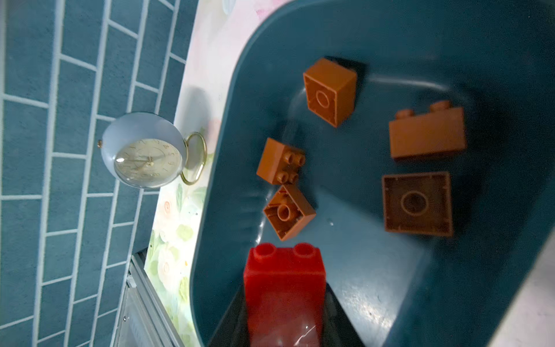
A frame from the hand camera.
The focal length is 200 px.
1. From the wrist camera, does the small clock at <144, 150> show up left or right of the gripper?
left
2. To point my fingers straight at the small clock at <144, 150>, up or down in my image?
up
3. What forward advance puts the fingertips level with the small clock at <144, 150>, in inches?
6.2 in
